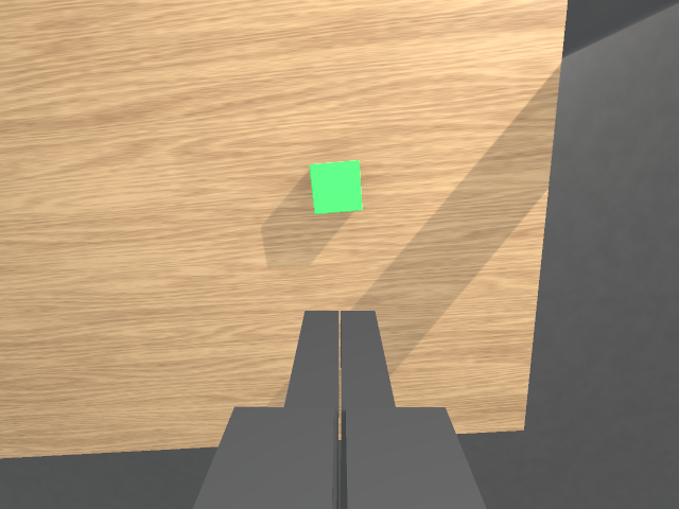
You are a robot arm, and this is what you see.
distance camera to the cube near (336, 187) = 36.8cm.
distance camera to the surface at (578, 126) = 98.3cm.
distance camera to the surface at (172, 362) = 51.1cm.
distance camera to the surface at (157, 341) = 50.0cm.
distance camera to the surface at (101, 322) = 49.2cm.
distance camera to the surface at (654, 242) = 108.5cm.
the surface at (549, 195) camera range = 104.6cm.
